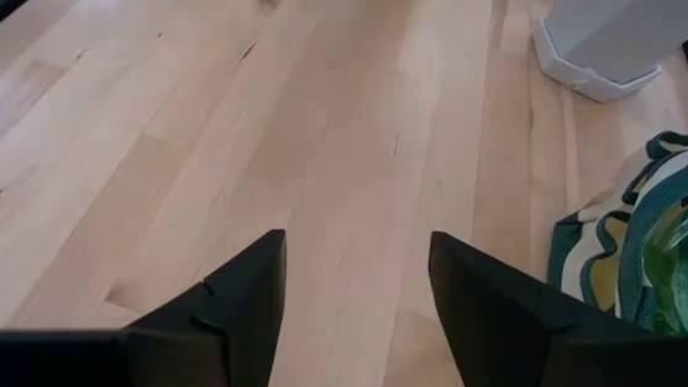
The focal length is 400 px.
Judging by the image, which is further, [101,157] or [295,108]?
[295,108]

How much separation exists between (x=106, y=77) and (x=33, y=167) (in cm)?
10.3

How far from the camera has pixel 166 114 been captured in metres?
0.334

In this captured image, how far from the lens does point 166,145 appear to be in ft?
1.045

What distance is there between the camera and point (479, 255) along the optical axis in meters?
0.090

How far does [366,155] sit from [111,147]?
0.208 m

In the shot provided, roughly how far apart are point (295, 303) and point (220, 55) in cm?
25.1

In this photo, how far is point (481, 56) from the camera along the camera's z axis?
0.443 meters

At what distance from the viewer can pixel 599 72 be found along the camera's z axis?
1.357ft

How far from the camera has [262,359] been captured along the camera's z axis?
8.1 cm

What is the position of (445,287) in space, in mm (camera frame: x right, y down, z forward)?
(23, 22, 95)

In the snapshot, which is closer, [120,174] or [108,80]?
[120,174]

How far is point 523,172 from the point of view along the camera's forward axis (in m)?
0.366

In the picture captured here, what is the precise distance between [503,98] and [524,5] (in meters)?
0.182

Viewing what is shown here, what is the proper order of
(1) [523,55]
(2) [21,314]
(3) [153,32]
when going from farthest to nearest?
1. (1) [523,55]
2. (3) [153,32]
3. (2) [21,314]

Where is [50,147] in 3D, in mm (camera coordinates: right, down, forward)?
(-231, -36, 300)

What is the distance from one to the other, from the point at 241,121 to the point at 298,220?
4.19 inches

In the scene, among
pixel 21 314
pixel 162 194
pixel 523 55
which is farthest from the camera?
pixel 523 55

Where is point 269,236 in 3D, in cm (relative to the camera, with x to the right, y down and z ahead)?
(-1.9, 1.1, 10.0)

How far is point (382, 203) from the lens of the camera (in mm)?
326

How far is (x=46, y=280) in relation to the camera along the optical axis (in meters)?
0.252

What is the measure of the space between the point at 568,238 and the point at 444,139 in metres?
0.130
